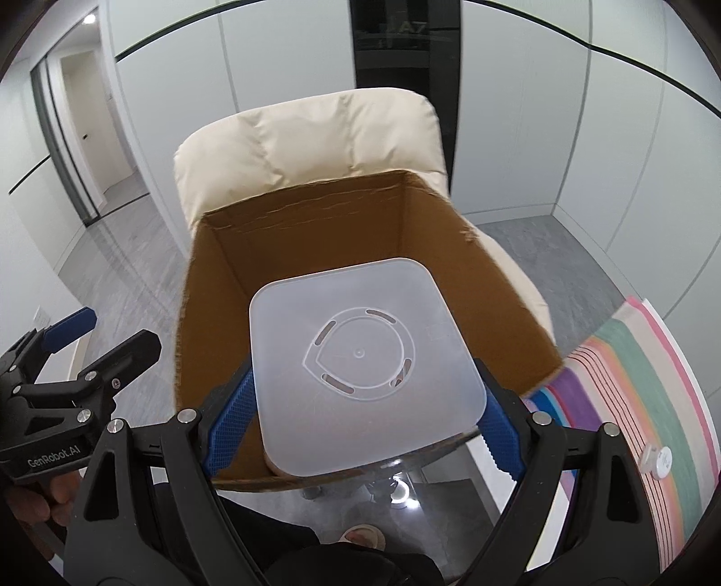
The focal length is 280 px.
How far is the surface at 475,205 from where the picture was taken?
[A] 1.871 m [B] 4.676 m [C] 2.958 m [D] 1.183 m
D

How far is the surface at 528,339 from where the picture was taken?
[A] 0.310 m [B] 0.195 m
B

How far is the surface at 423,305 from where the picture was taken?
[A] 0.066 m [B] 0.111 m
B

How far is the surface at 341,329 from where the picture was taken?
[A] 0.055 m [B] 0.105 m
B

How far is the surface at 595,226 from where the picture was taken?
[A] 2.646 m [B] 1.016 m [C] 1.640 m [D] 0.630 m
B

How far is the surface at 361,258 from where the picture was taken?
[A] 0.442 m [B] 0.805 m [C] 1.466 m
A

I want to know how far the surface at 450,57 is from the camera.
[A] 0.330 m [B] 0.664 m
B

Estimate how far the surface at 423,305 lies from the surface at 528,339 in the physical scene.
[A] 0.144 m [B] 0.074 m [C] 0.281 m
A

